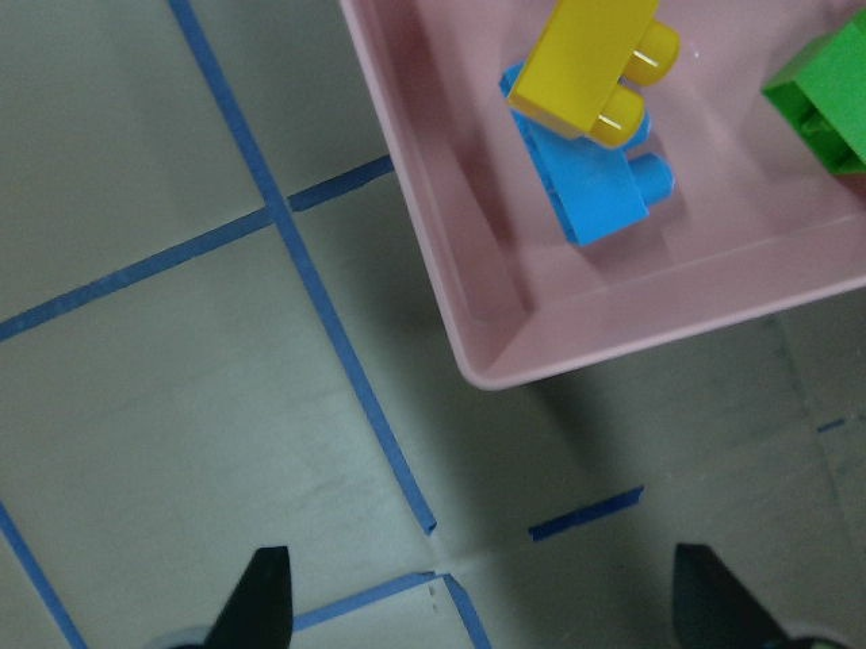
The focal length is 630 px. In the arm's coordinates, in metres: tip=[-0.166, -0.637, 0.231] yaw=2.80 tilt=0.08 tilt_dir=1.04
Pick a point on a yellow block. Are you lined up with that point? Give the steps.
Yellow block: at (597, 41)
Going straight down, the gripper lands at: (462, 349)
Offset right in the image: about 0.058 m
Offset up in the image: about 0.161 m
Image right, in the arm's axes = (cos(yaw), sin(yaw)) = (cos(2.80), sin(2.80)) = (-0.942, 0.335)
Image up, in the arm's axes = (-sin(yaw), cos(yaw)) = (-0.335, -0.942)
Move = offset right * image right + offset up * image up = 0.058 * (-0.942, 0.335) + 0.161 * (-0.335, -0.942) = (-0.109, -0.132) m
Target = tip + move = (-0.166, -0.637) + (-0.109, -0.132) = (-0.275, -0.769) m
Distance to move = sqrt((-0.109)^2 + (-0.132)^2) = 0.171 m
Lined up (within 0.02 m)? 0.171 >= 0.02, so no
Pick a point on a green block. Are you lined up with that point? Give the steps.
Green block: at (819, 91)
Going straight down, the gripper lands at: (462, 349)
Offset right in the image: about 0.173 m
Offset up in the image: about 0.142 m
Image right, in the arm's axes = (cos(yaw), sin(yaw)) = (cos(2.80), sin(2.80)) = (-0.942, 0.335)
Image up, in the arm's axes = (-sin(yaw), cos(yaw)) = (-0.335, -0.942)
Move = offset right * image right + offset up * image up = 0.173 * (-0.942, 0.335) + 0.142 * (-0.335, -0.942) = (-0.211, -0.076) m
Target = tip + move = (-0.166, -0.637) + (-0.211, -0.076) = (-0.377, -0.713) m
Distance to move = sqrt((-0.211)^2 + (-0.076)^2) = 0.224 m
Lined up (within 0.02 m)? 0.224 >= 0.02, so no
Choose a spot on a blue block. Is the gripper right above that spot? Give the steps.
Blue block: at (600, 189)
Going straight down, the gripper lands at: (462, 349)
Offset right in the image: about 0.071 m
Offset up in the image: about 0.095 m
Image right, in the arm's axes = (cos(yaw), sin(yaw)) = (cos(2.80), sin(2.80)) = (-0.942, 0.335)
Image up, in the arm's axes = (-sin(yaw), cos(yaw)) = (-0.335, -0.942)
Move = offset right * image right + offset up * image up = 0.071 * (-0.942, 0.335) + 0.095 * (-0.335, -0.942) = (-0.099, -0.066) m
Target = tip + move = (-0.166, -0.637) + (-0.099, -0.066) = (-0.265, -0.703) m
Distance to move = sqrt((-0.099)^2 + (-0.066)^2) = 0.119 m
Lined up (within 0.02 m)? 0.119 >= 0.02, so no
